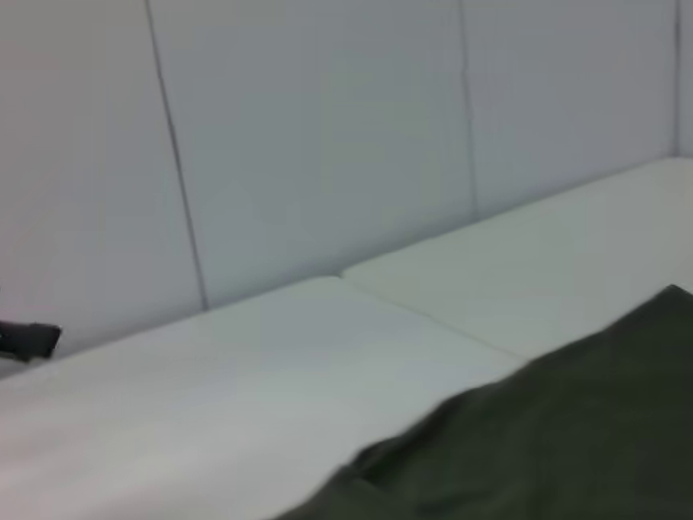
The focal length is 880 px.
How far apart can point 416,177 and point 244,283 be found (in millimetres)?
263

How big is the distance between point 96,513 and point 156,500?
43mm

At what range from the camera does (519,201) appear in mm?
1220

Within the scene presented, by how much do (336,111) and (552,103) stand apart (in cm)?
33.8

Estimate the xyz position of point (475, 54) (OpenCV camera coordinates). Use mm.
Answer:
(165, -262, 1116)

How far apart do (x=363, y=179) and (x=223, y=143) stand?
0.638 feet

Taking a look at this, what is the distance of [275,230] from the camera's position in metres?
1.04

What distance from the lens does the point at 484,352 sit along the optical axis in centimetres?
79.4

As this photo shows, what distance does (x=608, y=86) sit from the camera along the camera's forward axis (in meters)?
1.24

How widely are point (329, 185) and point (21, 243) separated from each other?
35.8 centimetres

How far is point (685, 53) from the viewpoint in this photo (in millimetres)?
1252

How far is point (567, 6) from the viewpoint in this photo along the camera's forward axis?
1162 mm

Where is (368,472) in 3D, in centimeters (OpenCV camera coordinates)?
(1.5, 14.8, 61.6)

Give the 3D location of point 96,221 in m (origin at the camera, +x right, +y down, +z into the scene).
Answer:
(-0.263, -0.041, 0.929)

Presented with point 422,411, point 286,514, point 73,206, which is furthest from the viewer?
point 73,206

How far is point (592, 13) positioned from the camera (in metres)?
1.18

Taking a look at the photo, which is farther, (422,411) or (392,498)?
(422,411)

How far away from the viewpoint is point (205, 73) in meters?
0.94

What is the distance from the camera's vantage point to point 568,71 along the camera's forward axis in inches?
47.13

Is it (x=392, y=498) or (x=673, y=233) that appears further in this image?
(x=673, y=233)

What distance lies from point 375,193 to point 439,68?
17.5 cm

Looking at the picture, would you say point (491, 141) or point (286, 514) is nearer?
point (286, 514)

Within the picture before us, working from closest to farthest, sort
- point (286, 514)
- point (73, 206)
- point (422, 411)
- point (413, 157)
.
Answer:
point (286, 514) < point (422, 411) < point (73, 206) < point (413, 157)
